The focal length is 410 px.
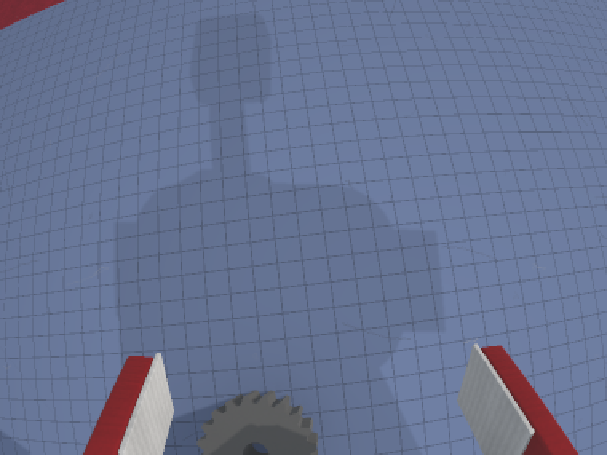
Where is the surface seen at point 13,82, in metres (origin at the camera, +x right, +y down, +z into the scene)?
(-0.191, -0.103, 0.213)

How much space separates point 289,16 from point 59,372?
21.9cm

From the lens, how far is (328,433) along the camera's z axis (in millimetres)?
147

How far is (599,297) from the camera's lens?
0.511 feet

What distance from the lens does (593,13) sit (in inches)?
8.21

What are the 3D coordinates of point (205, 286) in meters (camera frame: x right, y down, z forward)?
(-0.041, 0.025, 0.167)

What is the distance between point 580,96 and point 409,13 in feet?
0.355

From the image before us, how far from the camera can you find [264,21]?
20.8cm

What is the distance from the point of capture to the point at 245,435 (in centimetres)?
12.9

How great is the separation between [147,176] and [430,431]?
170mm

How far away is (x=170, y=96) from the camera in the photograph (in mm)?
196

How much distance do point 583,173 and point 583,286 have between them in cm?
5.9

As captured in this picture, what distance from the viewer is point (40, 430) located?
15.0cm

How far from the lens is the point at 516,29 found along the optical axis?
202mm

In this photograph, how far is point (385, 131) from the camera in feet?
0.602

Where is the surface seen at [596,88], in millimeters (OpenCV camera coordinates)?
(172, -88, 189)
